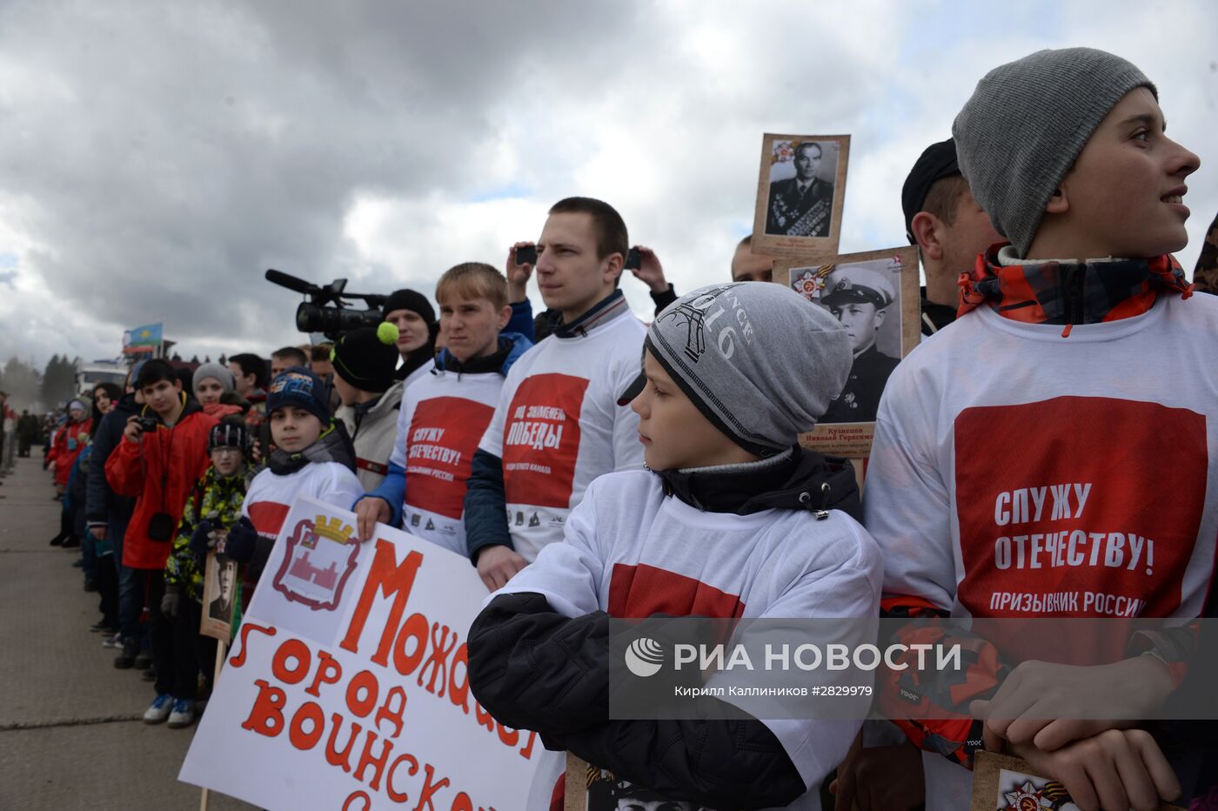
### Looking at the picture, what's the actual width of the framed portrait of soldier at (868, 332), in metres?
0.228 m

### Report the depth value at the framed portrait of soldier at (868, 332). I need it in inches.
64.5 in

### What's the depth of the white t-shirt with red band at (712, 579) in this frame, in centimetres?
126.2 cm

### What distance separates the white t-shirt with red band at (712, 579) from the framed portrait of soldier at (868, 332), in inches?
21.8 in

